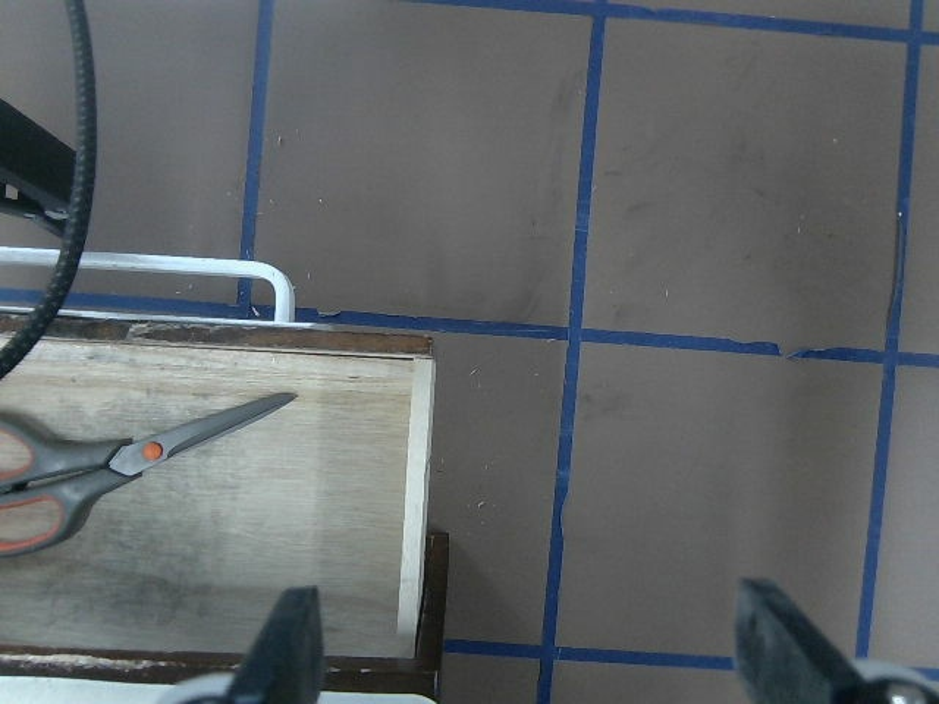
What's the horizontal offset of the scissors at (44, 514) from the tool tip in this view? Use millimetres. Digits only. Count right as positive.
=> -243
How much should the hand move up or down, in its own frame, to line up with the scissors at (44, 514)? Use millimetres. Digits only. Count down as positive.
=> 49
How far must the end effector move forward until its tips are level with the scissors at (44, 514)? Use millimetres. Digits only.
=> 197
